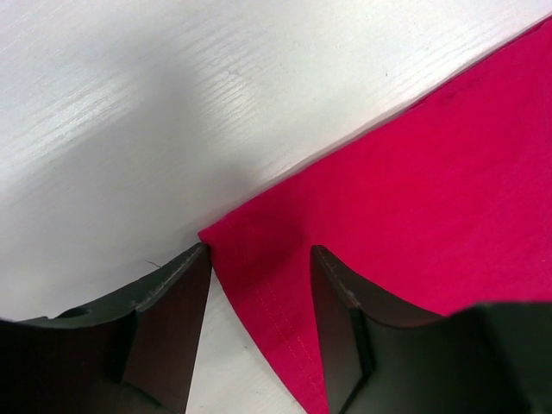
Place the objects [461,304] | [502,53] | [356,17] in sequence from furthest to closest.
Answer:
[461,304], [502,53], [356,17]

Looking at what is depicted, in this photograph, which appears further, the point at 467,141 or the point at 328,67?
the point at 467,141

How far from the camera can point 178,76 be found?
0.421ft

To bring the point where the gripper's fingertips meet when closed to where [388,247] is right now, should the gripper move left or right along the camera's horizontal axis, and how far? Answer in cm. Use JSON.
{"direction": "right", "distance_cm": 6.7}

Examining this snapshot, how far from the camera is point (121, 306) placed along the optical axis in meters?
0.079

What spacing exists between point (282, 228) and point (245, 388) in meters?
0.094

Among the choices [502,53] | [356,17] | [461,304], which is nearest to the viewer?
[356,17]

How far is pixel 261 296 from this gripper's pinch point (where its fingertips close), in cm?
3.0

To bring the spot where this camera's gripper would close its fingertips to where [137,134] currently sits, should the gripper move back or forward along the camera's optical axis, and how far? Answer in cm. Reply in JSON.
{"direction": "back", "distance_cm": 1.9}

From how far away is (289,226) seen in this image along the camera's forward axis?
160 millimetres

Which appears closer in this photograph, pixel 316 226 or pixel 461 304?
pixel 316 226

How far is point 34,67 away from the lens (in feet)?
0.378

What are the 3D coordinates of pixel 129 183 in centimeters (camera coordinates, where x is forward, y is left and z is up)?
(13.5, 5.8, 1.2)

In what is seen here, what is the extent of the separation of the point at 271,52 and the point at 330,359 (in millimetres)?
116

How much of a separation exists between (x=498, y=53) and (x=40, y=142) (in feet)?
0.669

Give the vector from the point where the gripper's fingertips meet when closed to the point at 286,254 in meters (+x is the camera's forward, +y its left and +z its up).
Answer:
(0.015, -0.012, -0.004)

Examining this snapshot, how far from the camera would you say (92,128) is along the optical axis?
126 mm

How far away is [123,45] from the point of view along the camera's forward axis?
12.0 cm

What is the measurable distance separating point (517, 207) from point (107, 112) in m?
0.220

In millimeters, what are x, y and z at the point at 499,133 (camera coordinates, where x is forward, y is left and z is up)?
(175, -119, 42)

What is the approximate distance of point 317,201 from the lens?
0.522ft

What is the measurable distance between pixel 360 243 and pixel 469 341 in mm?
136

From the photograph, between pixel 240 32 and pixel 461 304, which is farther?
pixel 461 304

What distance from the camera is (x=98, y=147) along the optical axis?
128 millimetres

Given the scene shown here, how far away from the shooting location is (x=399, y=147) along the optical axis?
0.527ft

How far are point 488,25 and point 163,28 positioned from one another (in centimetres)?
14.7

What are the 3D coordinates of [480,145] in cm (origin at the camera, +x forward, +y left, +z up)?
(17.4, -10.9, 3.5)
